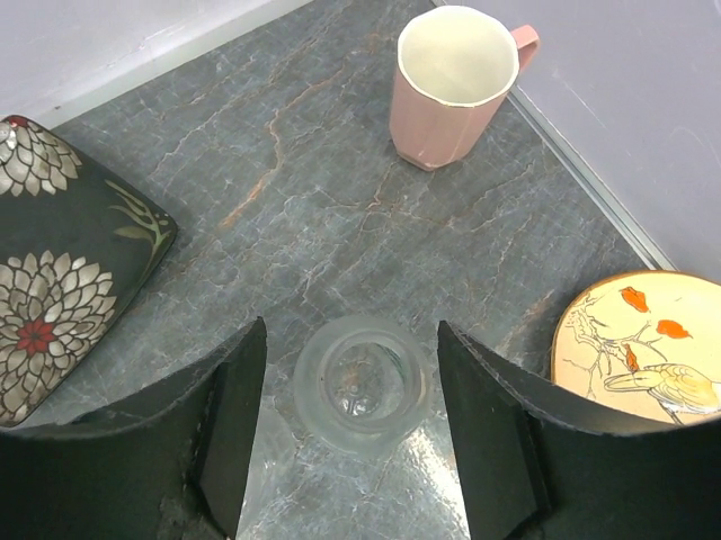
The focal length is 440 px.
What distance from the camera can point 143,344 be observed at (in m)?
0.349

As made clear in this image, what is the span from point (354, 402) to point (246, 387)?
23.5 centimetres

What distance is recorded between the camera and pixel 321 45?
0.430m

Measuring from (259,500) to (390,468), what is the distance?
99 mm

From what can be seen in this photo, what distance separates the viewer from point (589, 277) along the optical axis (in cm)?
37.5

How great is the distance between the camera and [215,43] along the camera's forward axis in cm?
43.1

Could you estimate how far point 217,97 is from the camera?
411mm

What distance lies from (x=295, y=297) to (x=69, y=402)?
0.626 feet

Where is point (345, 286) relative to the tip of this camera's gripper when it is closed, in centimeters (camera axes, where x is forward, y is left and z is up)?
(21.8, 0.9, 0.8)

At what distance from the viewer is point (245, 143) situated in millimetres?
399

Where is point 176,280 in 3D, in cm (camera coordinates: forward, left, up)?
(36.4, 15.1, -0.8)

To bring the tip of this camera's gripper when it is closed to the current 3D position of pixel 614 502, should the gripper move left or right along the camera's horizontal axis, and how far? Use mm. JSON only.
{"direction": "right", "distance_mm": 34}

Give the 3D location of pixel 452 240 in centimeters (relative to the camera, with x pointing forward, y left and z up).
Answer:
(38.0, -8.1, 2.7)

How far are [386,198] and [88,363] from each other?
0.913 ft

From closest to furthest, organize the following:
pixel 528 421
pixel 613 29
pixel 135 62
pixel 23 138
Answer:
pixel 528 421, pixel 613 29, pixel 23 138, pixel 135 62

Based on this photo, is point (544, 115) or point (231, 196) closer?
point (231, 196)

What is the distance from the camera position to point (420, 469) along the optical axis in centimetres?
33.1

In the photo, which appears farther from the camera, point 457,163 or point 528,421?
point 457,163

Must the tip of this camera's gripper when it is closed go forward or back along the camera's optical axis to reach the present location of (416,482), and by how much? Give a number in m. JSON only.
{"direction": "forward", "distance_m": 0.180}

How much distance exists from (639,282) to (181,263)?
37.5cm

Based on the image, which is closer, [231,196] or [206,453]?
[206,453]

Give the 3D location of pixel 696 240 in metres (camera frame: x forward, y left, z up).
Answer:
(0.385, -0.299, 0.027)

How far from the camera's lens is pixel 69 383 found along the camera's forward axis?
1.114 ft

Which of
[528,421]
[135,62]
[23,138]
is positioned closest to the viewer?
[528,421]

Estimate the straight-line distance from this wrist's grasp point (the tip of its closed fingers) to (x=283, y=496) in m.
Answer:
0.234

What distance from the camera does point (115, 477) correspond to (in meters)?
0.056

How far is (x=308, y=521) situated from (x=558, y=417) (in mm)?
303
